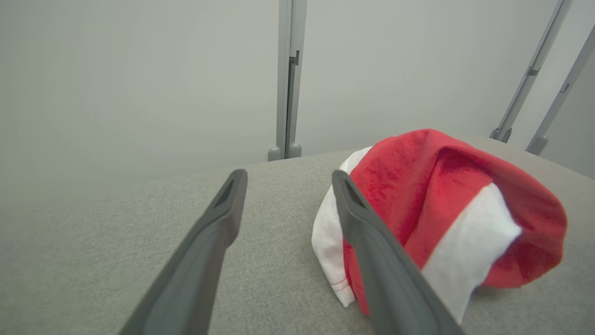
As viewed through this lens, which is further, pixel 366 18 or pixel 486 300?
pixel 366 18

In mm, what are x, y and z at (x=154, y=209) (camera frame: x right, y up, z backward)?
(-164, -55, -258)

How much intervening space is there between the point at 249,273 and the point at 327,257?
0.230 ft

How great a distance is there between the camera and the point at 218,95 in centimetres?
53.7

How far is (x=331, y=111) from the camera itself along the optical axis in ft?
2.26

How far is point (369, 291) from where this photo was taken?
6.5 cm

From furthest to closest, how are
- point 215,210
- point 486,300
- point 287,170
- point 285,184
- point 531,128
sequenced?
point 531,128 > point 287,170 > point 285,184 > point 486,300 > point 215,210

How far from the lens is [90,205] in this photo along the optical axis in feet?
0.86

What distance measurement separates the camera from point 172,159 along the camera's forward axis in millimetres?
566

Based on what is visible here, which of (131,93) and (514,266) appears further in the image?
(131,93)

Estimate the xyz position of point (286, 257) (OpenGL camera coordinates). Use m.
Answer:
(-0.009, -0.088, -0.206)

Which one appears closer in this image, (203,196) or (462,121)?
(203,196)

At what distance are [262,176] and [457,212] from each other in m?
0.25

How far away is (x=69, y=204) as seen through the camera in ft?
0.86

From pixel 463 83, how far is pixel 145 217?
1.06 m

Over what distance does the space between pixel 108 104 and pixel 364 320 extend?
579 millimetres

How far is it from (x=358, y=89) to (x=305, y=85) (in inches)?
7.05

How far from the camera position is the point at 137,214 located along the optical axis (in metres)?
0.25

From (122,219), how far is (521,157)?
2.285 ft

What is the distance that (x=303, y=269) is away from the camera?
19.8 cm

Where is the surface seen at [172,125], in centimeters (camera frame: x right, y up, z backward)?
(-29.2, 8.3, -52.9)

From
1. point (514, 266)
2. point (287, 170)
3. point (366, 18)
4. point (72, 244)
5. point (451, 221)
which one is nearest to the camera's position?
point (451, 221)

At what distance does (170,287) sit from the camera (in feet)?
0.19
